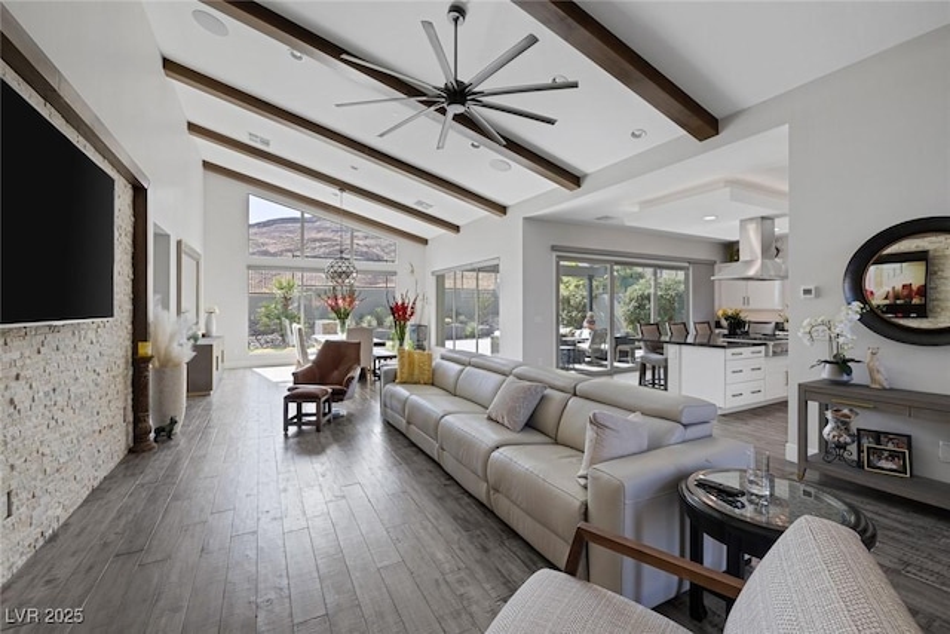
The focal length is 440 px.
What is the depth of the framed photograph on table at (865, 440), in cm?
318.2
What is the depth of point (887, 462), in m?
3.070
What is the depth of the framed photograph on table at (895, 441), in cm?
308.8
